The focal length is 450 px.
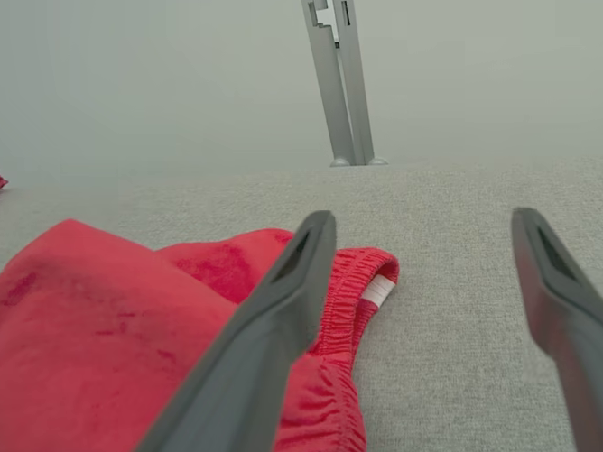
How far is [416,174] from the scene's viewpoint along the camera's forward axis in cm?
42.1

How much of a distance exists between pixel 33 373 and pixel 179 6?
0.666m

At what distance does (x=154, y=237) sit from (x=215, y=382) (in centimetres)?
35.8

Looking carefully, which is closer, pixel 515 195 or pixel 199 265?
pixel 199 265

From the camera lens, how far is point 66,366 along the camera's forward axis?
222 millimetres

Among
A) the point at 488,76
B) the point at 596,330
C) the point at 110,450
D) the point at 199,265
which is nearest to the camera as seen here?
the point at 596,330

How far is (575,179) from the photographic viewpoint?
356 millimetres

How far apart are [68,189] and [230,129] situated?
1.088 feet

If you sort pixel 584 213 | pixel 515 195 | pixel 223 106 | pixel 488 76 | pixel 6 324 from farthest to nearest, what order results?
pixel 223 106 → pixel 488 76 → pixel 515 195 → pixel 584 213 → pixel 6 324

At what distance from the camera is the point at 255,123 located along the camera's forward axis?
0.817 meters

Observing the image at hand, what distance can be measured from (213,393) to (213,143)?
0.827 meters

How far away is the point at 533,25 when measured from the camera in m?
0.582

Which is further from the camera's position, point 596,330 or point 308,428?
point 308,428

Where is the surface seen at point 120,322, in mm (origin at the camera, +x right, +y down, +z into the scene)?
(-75, 41, 216)

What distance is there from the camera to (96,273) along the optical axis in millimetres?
221

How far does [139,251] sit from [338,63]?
1.875 feet

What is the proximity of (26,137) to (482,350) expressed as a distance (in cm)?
99.3

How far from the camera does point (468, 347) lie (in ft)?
0.774

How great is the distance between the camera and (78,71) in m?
0.856

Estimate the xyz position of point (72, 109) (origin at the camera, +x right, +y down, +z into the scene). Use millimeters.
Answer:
(-413, -217, 907)

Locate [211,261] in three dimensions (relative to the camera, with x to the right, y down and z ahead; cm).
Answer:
(-5.1, 2.0, 28.2)

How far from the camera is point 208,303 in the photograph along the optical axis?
0.207 metres

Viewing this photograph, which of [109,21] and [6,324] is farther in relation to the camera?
[109,21]
